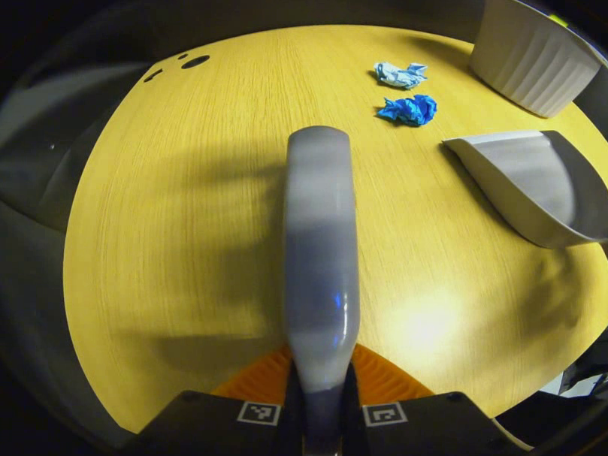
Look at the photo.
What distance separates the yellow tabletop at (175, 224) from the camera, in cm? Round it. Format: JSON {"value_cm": 17}
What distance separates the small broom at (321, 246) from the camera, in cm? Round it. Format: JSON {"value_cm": 10}
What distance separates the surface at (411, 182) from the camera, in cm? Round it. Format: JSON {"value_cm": 17}
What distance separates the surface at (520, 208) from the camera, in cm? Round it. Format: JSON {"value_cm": 13}
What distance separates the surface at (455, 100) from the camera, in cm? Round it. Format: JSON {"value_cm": 21}
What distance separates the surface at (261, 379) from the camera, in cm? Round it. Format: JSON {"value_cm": 9}
